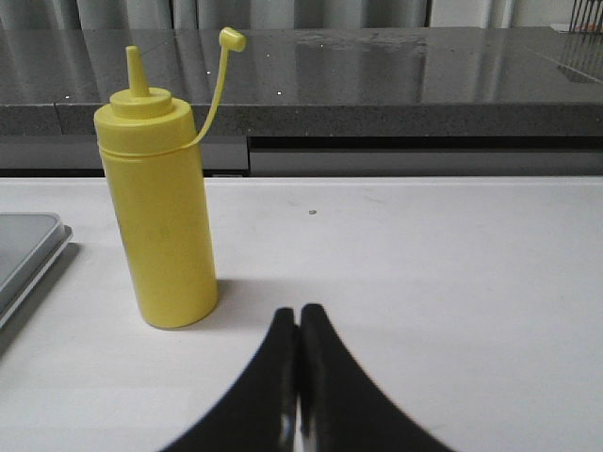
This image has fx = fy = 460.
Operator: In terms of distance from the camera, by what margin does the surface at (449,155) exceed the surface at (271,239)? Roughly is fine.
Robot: ~0.12 m.
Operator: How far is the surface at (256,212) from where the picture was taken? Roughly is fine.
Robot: ~0.52 m.
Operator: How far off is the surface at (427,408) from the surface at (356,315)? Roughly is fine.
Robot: ~0.09 m.
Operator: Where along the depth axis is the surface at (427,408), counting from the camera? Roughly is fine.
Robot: ~0.29 m.
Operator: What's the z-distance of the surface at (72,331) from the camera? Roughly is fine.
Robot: ~0.36 m.
